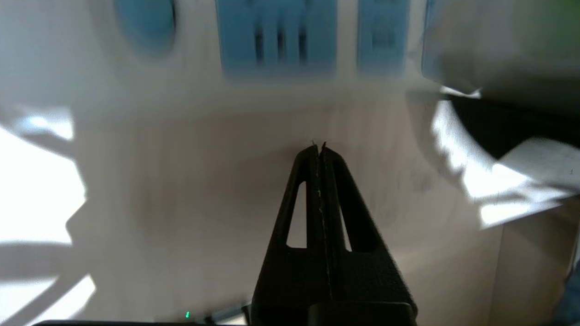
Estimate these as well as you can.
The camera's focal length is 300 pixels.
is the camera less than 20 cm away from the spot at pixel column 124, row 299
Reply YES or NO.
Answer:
YES
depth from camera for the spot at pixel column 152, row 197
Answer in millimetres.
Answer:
131 mm
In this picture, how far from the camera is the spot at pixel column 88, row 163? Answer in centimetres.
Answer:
11.8 cm
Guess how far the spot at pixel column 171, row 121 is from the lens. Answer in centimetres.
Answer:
12.5 cm
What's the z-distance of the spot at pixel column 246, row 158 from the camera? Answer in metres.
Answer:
0.138 m
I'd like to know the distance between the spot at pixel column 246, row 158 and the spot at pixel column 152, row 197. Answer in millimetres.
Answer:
45 mm
